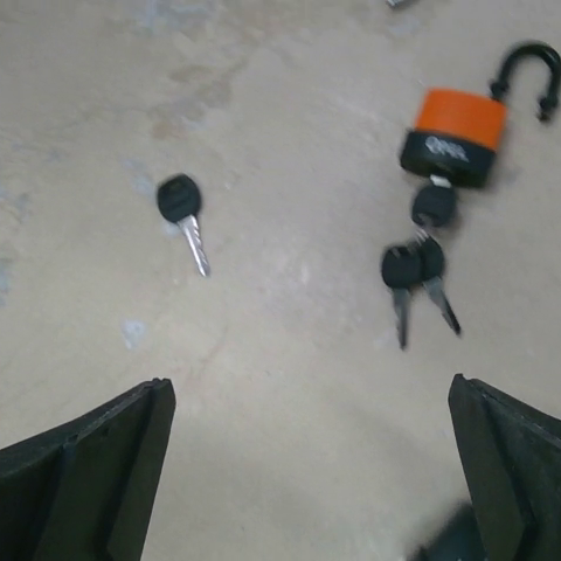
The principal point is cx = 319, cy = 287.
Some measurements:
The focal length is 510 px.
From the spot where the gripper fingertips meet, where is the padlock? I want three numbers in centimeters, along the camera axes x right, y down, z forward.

(6.8, -9.9, 10.0)

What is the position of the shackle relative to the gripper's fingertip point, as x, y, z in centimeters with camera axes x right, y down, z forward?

(11.2, -13.9, 11.8)

